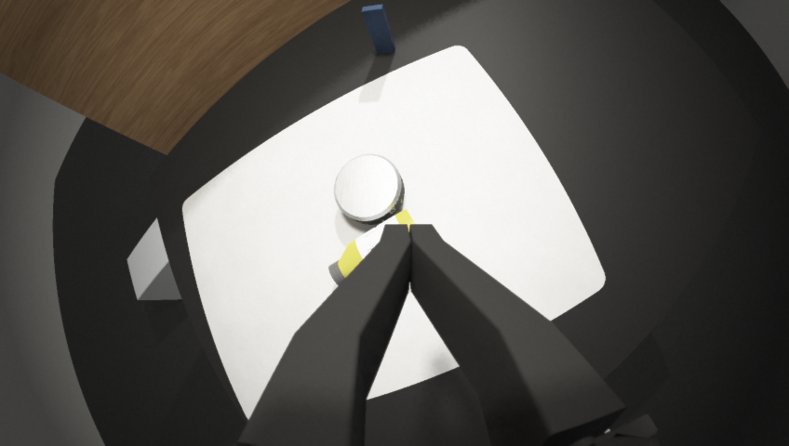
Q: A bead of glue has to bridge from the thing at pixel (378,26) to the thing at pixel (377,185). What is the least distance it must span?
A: 19.5cm
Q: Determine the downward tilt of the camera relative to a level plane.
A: 76 degrees
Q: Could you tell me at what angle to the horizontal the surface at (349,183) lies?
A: 0 degrees
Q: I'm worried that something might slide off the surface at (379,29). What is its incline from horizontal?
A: 90 degrees
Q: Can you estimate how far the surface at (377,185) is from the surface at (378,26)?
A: 24.0cm
